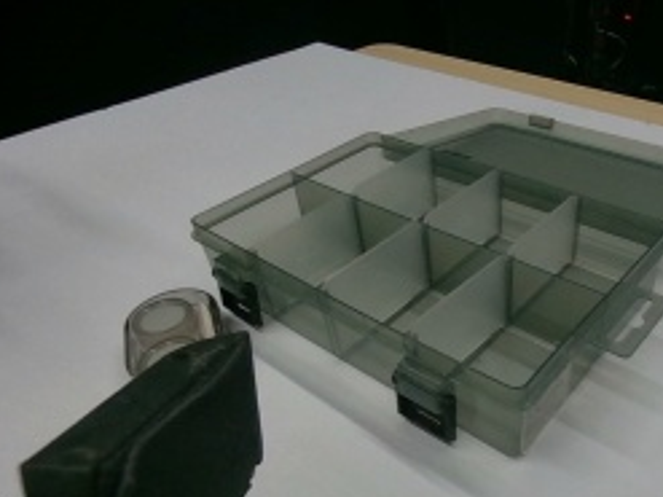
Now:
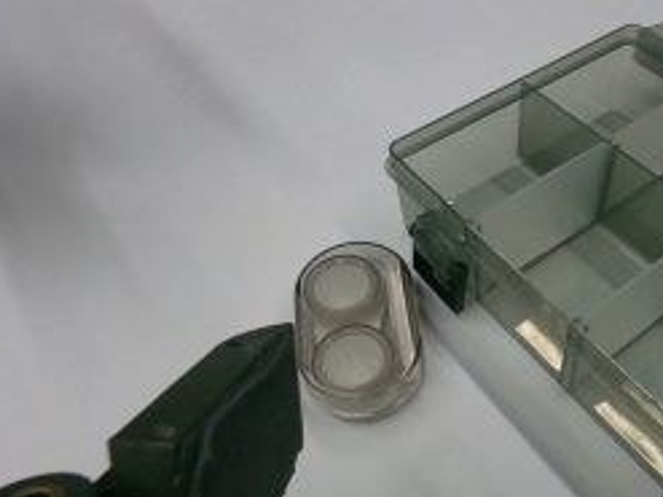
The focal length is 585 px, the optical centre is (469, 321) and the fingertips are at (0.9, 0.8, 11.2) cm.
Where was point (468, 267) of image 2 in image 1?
[256, 286]
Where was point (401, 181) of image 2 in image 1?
[206, 242]
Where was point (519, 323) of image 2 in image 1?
[303, 322]
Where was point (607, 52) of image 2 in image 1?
[358, 151]
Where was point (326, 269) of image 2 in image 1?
[151, 309]
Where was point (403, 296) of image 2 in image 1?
[210, 315]
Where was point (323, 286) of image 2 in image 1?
[148, 319]
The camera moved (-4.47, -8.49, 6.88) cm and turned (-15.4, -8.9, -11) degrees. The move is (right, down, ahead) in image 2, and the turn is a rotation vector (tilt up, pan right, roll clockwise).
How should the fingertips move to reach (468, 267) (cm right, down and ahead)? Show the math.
In image 1: (256, 286)
Lens distortion: small
Without the rotation = (256, 286) rotated by (15.4, 8.9, 11) degrees = (370, 94)
Shift in y = 94 − 267 = -173 px
Pixels from centre = 94 − 321 = -227 px
Depth = (focal length × move down − pixels from centre × move ahead) / shift = (585 × (-8.49) − (-227) × 6.88) / (-173) = (-4966.65 − (-1561.76)) / (-173) = -3404.89 / (-173) = 19.7 cm
Right of the camera = (x − centre x) × depth / focal length = (468 − 469) × 19.7 / 585 = 0.0 cm
Down from the camera = (y − centre y) × depth / focal length = (267 − 321) × 19.7 / 585 = -1.8 cm
From the fingertips = (right, down, depth) − fingertips = (0.0, -1.8, 19.7) − (0.9, 0.8, 11.2) = (-0.9, -2.6, 8.5) cm
Is that point where the fingertips would close? no
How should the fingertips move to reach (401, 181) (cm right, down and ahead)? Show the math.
In image 1: (206, 242)
Lens distortion: small
Without the rotation = (206, 242) rotated by (15.4, 8.9, 11) degrees = (327, 38)
Shift in y = 38 − 181 = -143 px
Pixels from centre = 38 − 321 = -283 px
Depth = (focal length × move down − pixels from centre × move ahead) / shift = (585 × (-8.49) − (-283) × 6.88) / (-143) = (-4966.65 − (-1947.04)) / (-143) = -3019.61 / (-143) = 21.1 cm
Right of the camera = (x − centre x) × depth / focal length = (401 − 469) × 21.1 / 585 = -2.5 cm
Down from the camera = (y − centre y) × depth / focal length = (181 − 321) × 21.1 / 585 = -5.0 cm
From the fingertips = (right, down, depth) − fingertips = (-2.5, -5.0, 21.1) − (0.9, 0.8, 11.2) = (-3.4, -5.8, 9.9) cm
Is that point where the fingertips would close? no
